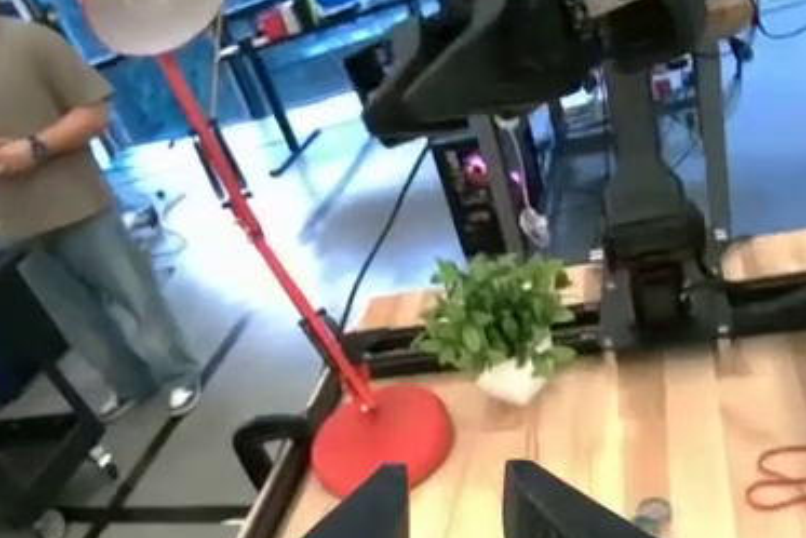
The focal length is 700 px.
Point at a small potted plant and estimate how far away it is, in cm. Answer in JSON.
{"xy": [487, 333], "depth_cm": 64.3}
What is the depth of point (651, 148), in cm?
61.9
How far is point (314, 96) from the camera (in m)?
5.15
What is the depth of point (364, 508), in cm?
8.6
